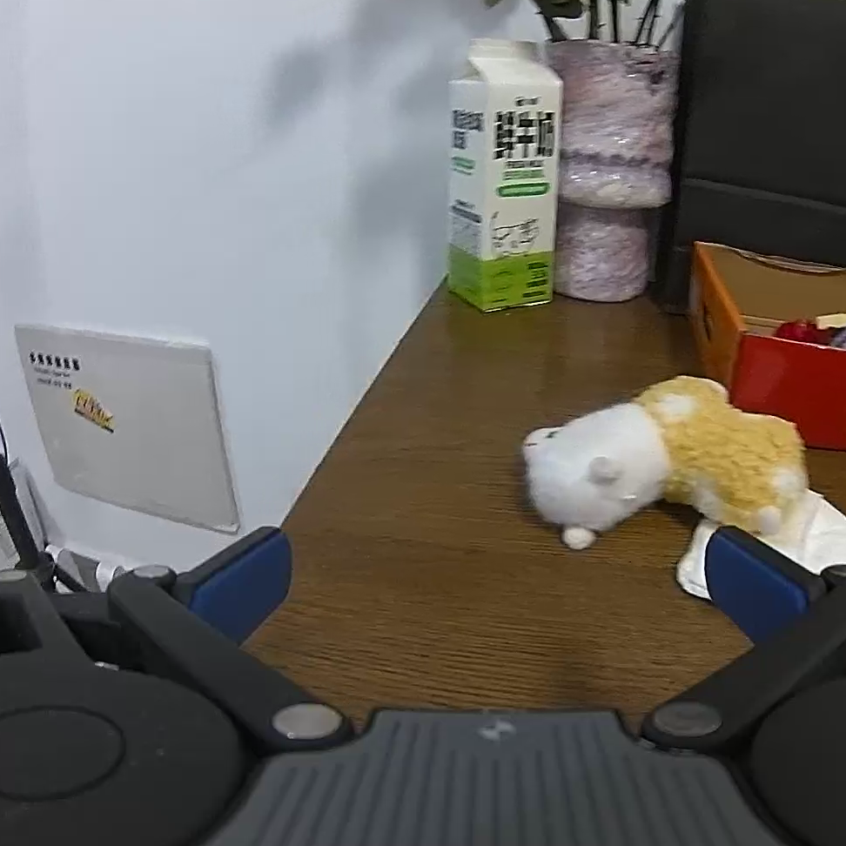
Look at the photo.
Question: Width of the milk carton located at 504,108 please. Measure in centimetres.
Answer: Something like 9.3 cm.

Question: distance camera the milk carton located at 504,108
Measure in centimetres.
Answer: Close to 49.0 cm.

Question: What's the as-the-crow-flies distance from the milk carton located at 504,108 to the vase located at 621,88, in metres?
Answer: About 0.104 m.

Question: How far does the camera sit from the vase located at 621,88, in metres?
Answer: Roughly 0.505 m.

